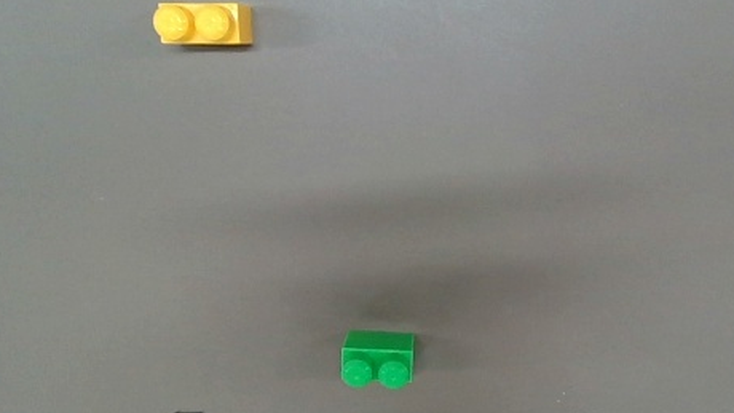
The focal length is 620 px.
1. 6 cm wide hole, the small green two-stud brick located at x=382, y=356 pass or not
yes
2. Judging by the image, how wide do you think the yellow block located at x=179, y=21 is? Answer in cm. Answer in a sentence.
It measures about 3.0 cm.
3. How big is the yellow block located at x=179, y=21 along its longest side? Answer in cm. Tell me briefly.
About 7.2 cm.
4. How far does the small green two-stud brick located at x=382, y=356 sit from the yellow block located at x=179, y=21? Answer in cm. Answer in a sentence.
The distance is about 31.8 cm.
